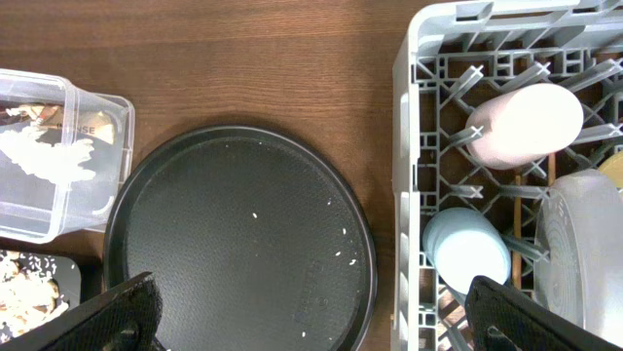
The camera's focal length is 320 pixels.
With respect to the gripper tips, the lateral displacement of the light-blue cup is 130 millimeters to the right.
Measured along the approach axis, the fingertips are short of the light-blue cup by 142 millimeters.
